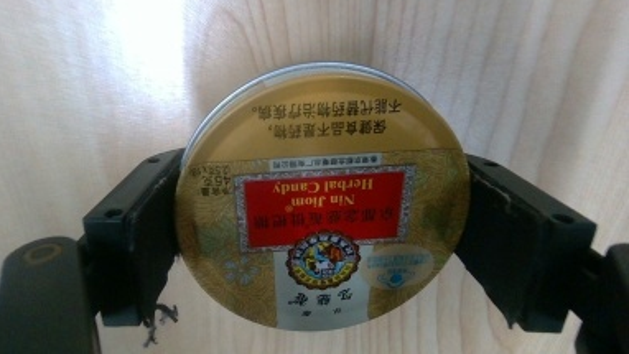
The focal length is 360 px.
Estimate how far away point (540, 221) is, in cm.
6.7
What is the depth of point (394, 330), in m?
0.168
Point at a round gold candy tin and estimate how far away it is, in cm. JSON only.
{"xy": [321, 195], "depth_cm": 7.8}
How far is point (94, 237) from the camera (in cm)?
6.5
